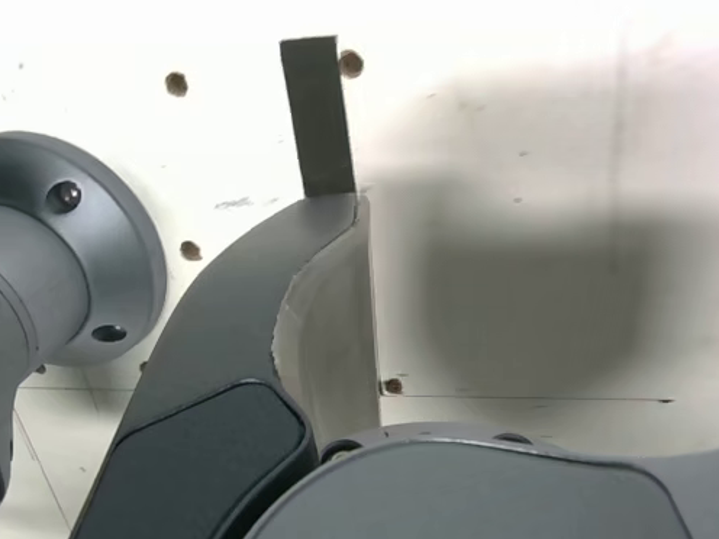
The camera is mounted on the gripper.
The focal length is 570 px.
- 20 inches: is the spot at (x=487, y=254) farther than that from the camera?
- nope
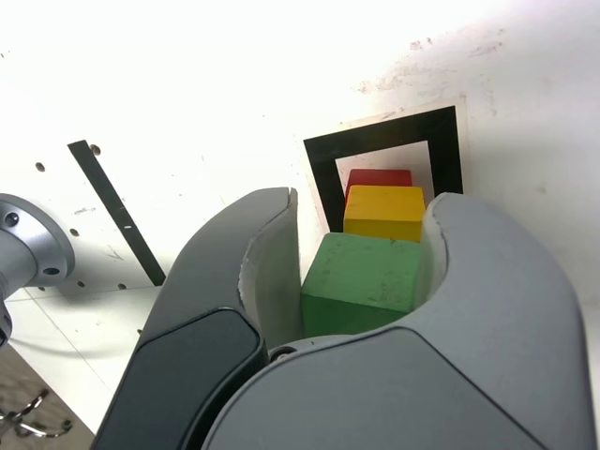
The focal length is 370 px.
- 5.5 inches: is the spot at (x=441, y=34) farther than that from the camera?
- yep
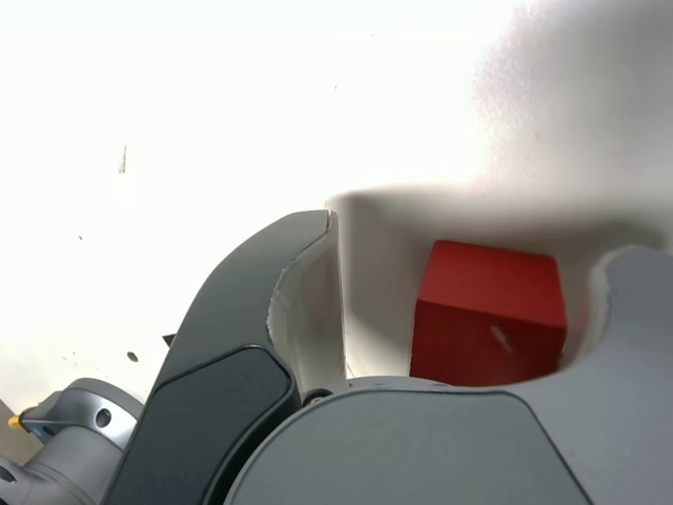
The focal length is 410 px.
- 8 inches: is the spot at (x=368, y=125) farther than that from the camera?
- nope
